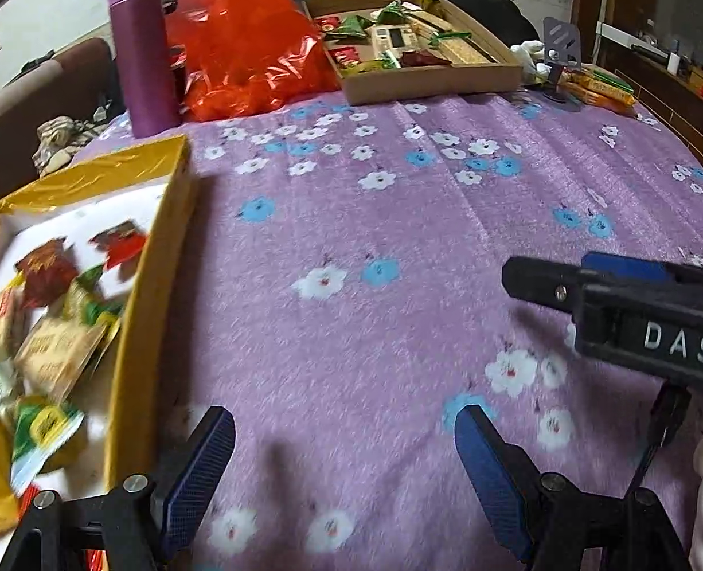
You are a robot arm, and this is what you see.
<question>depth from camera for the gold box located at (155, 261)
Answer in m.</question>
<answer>about 0.157 m</answer>
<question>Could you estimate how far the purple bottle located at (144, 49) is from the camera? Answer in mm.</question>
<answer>about 269 mm</answer>
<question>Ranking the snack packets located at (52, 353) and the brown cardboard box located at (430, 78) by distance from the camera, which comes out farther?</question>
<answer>the brown cardboard box</answer>
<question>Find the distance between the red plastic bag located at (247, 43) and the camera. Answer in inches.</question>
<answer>about 12.0 in</answer>
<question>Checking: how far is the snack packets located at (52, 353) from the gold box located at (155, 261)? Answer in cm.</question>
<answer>about 7.2 cm</answer>
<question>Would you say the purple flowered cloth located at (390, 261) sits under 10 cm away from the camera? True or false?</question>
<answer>false</answer>
